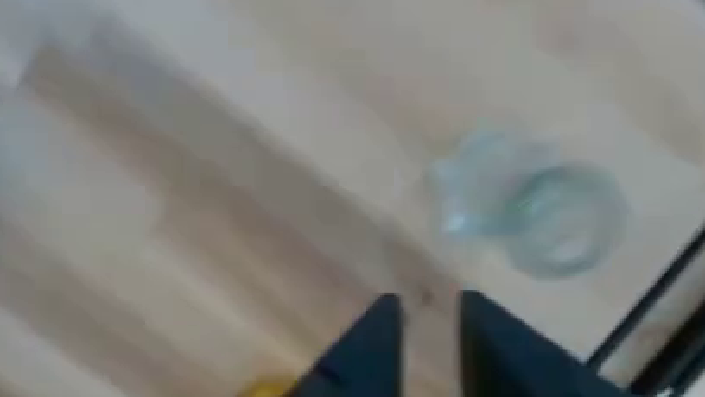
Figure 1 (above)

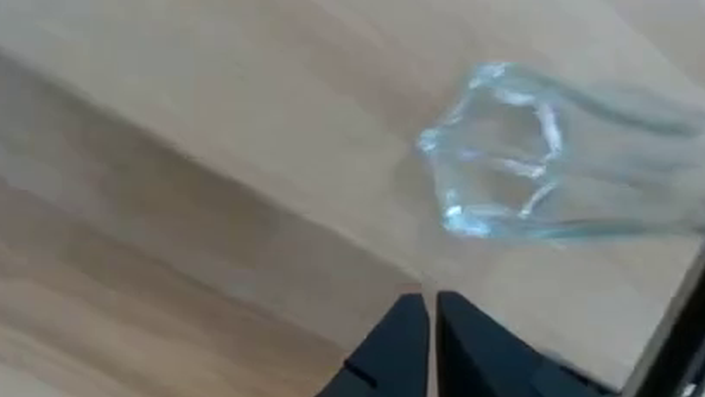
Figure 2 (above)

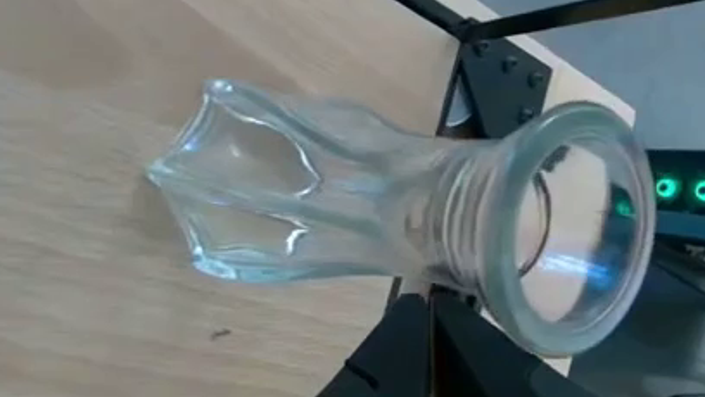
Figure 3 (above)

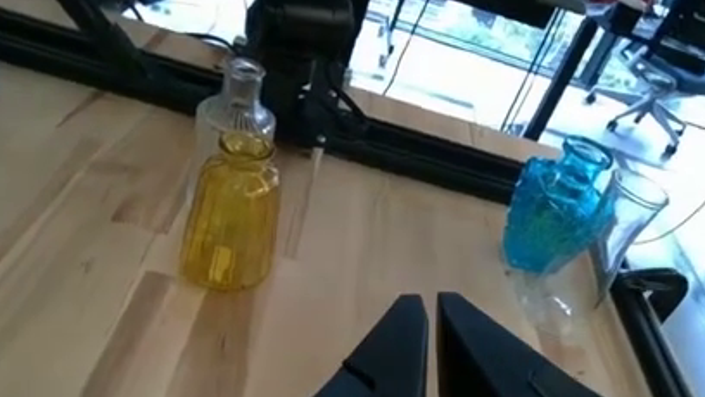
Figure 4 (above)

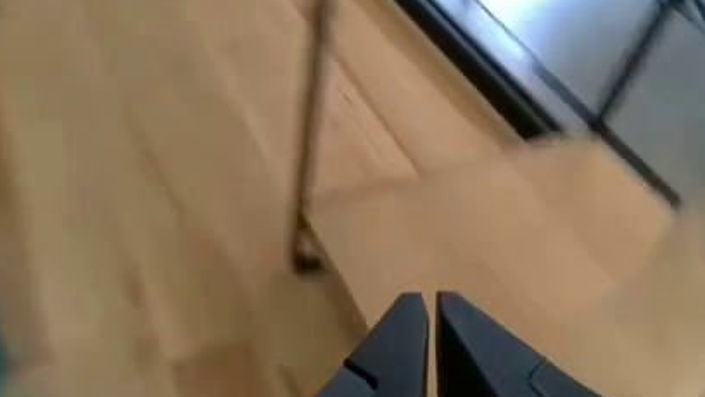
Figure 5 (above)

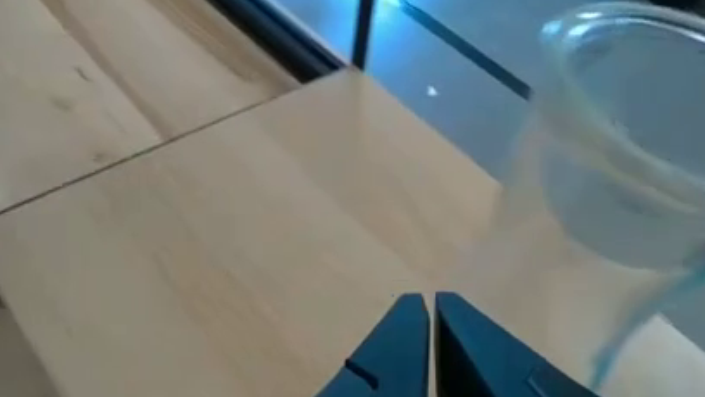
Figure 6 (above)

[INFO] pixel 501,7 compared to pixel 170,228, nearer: Pixel 170,228
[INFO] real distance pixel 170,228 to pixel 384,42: 1.796m
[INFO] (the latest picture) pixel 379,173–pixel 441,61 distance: 1.728m
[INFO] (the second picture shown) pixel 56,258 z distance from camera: 0.209m
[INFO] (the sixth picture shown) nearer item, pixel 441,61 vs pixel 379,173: Pixel 379,173
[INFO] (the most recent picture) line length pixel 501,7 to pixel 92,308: 2.250m
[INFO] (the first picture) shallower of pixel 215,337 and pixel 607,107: Pixel 607,107
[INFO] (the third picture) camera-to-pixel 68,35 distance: 0.155m
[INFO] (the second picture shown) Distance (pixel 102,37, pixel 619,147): 0.187m
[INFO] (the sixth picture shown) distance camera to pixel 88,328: 0.195m
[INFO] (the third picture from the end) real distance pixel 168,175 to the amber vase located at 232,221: 0.148m
